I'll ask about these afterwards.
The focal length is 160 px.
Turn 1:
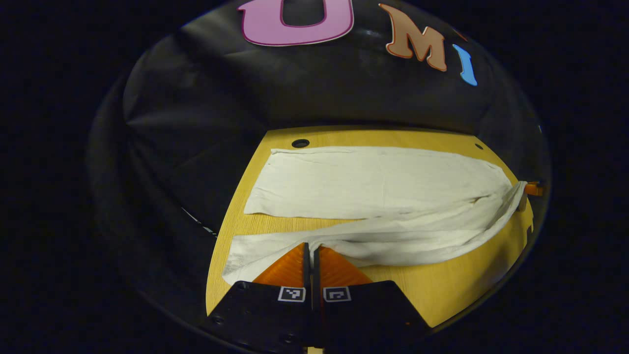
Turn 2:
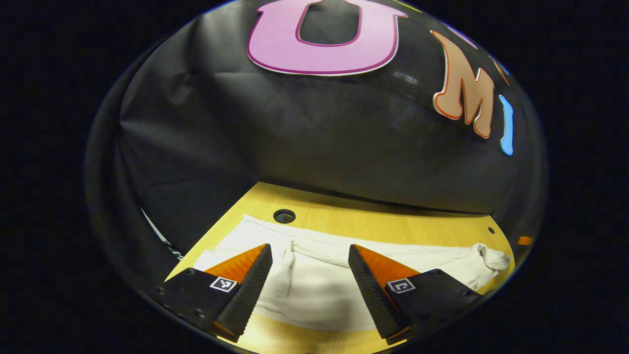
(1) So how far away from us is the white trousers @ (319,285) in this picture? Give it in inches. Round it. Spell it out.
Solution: Eight inches.
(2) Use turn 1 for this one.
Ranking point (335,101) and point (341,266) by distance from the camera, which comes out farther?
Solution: Point (335,101).
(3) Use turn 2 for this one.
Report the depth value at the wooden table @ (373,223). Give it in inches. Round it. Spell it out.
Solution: Thirteen inches.
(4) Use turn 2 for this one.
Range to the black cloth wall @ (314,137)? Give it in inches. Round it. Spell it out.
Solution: Ten inches.
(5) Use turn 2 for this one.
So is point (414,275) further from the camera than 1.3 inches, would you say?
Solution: Yes.
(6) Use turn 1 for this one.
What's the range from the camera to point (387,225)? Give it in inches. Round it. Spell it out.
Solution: Nine inches.
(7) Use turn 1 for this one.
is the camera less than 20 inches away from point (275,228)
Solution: Yes.
